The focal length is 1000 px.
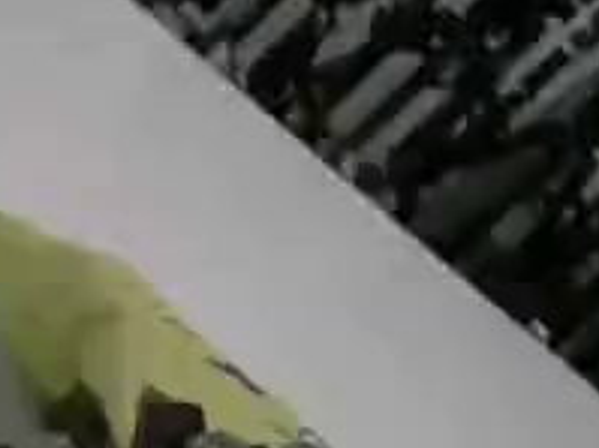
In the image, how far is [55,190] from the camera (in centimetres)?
36.6

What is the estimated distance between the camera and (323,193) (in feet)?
2.23

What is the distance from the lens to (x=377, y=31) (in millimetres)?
1333

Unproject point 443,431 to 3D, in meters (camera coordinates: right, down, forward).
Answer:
(0.068, 0.104, 0.536)

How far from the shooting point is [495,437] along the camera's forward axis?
1.968 feet

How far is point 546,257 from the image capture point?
1649 millimetres

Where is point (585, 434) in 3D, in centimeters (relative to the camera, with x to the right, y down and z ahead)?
(19.6, 14.9, 78.5)

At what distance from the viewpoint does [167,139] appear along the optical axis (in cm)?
51.0

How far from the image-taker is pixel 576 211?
1.66 metres

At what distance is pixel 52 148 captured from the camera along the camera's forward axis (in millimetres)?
389

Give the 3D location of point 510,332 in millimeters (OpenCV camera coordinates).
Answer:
(156, 83, 837)

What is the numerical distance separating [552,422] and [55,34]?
1.444 ft

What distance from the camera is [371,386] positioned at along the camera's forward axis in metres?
0.50

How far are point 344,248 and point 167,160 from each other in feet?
0.57
